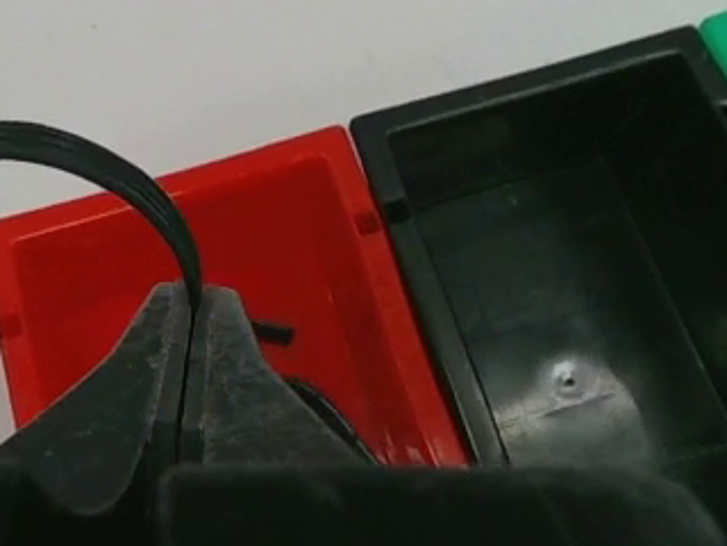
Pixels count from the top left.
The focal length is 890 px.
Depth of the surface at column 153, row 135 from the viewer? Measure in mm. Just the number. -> 356
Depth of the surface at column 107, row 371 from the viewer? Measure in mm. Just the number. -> 101
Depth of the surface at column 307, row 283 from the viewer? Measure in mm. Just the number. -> 339
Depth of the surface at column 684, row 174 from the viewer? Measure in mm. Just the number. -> 316
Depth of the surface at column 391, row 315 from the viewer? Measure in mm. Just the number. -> 263
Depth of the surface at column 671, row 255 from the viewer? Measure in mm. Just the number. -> 341
